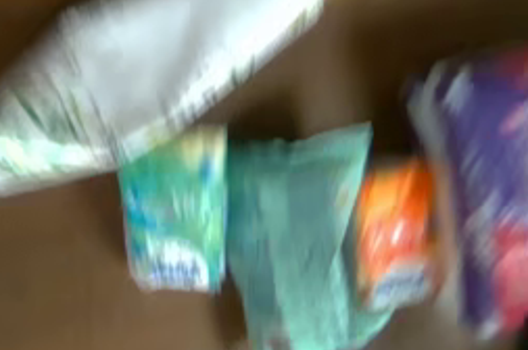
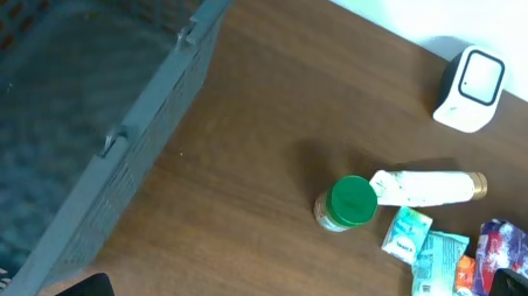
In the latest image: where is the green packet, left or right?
Right
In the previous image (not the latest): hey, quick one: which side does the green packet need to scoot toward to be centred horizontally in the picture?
Right
